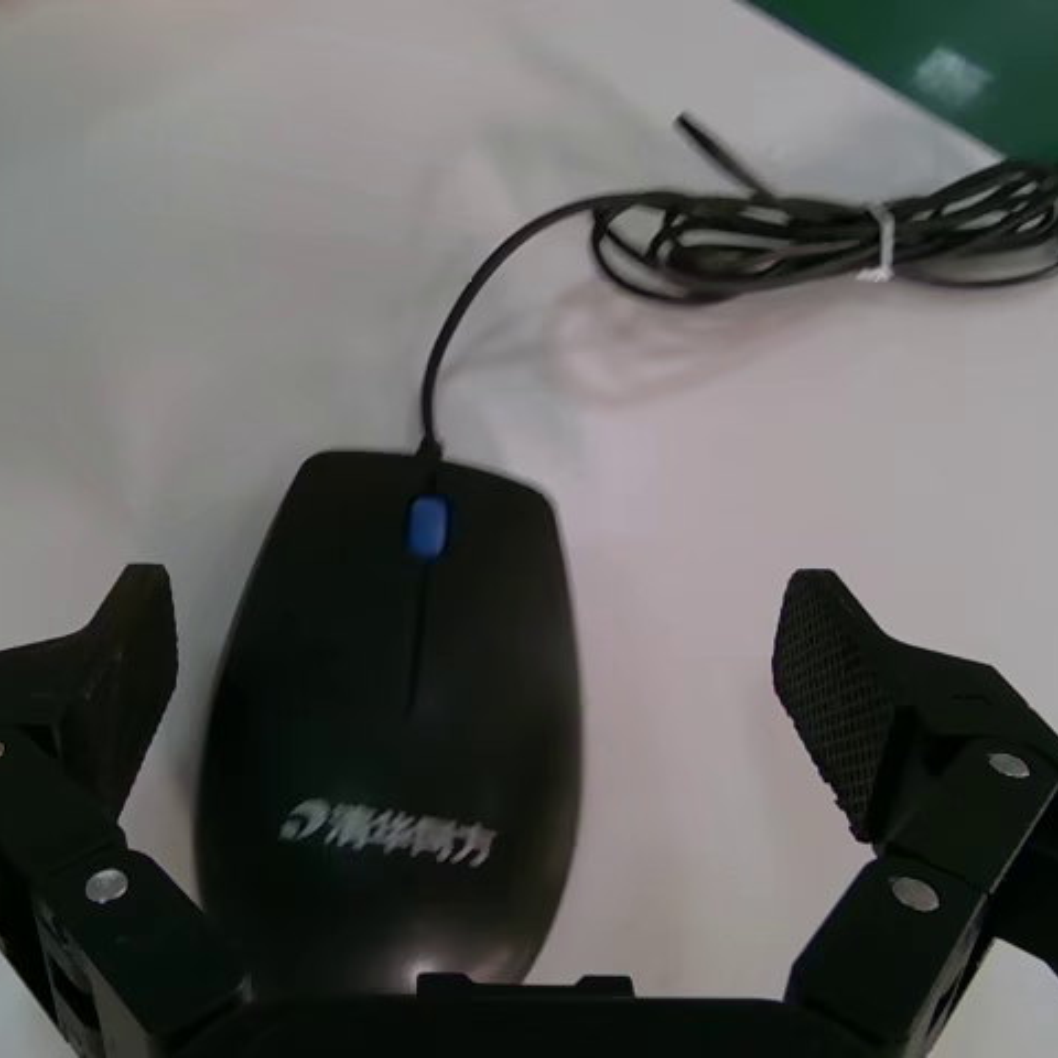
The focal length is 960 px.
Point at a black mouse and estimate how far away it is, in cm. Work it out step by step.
Pixel: (389, 787)
Endpoints: (210, 724), (580, 724)
Size in pixels = 580 - 210 = 370 px
Actual size ~ 6.3 cm
Distance from the camera = focal length * actual size / size in pixels = 960 * 6.3 / 370 = 16.3 cm
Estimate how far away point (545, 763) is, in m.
0.159
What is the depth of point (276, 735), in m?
0.154
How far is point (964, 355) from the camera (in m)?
0.271
